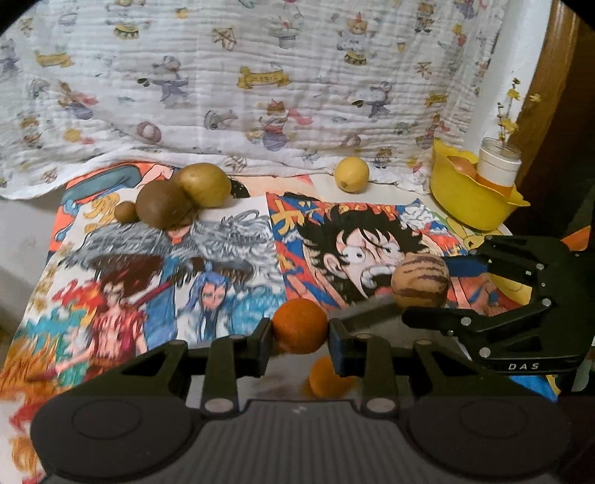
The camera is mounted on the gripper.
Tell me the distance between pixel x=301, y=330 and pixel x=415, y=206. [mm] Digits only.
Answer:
363
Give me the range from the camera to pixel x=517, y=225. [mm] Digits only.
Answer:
514
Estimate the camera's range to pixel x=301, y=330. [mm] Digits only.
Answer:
142
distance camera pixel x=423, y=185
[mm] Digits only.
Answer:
494
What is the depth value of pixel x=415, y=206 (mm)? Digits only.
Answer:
425
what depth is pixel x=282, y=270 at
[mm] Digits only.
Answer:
279
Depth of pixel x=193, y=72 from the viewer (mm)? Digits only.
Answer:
274
